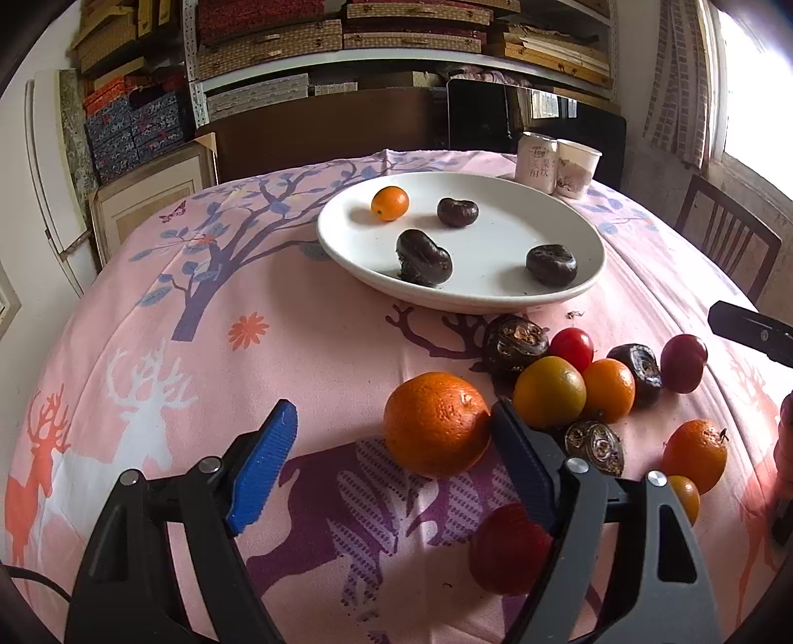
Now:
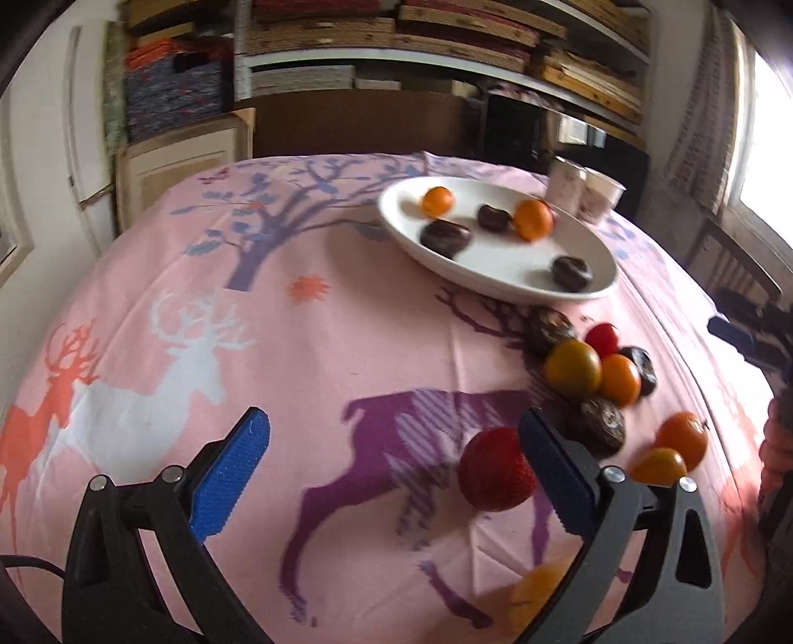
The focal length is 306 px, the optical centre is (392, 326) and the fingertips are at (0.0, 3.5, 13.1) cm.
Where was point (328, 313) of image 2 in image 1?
[266, 357]
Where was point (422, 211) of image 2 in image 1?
[375, 217]
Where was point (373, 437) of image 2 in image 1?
[311, 501]
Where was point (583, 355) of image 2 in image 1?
[558, 375]
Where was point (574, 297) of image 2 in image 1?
[553, 296]
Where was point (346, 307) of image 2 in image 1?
[286, 347]
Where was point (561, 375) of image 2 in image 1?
[534, 404]
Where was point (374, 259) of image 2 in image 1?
[319, 284]
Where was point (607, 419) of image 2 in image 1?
[597, 450]
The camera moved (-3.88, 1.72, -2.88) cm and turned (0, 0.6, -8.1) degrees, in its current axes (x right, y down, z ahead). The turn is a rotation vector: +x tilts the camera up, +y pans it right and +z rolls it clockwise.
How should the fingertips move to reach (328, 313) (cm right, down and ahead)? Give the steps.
Match in image 1: (266, 357)
Lens distortion: too large to triangulate
Depth by eye ≈ 20.8 cm
Right of the camera = (x - centre x) × depth / focal length = (328 - 392) × 20.8 / 306 = -4.4 cm
Down from the camera = (y - centre y) × depth / focal length = (313 - 326) × 20.8 / 306 = -0.9 cm
From the fingertips = (right, down, depth) - fingertips = (-4.4, -0.9, 20.8) - (0.0, 3.5, 13.1) = (-4.4, -4.4, 7.7) cm
Is that point where the fingertips would close? no
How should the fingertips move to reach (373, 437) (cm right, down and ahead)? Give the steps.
Match in image 1: (311, 501)
Lens distortion: too large to triangulate
Depth by eye ≈ 14.7 cm
Right of the camera ≈ -1.0 cm
Down from the camera ≈ 5.6 cm
From the fingertips = (right, down, depth) - fingertips = (-1.0, 5.6, 14.7) - (0.0, 3.5, 13.1) = (-1.0, 2.1, 1.6) cm
Is that point where the fingertips would close? no
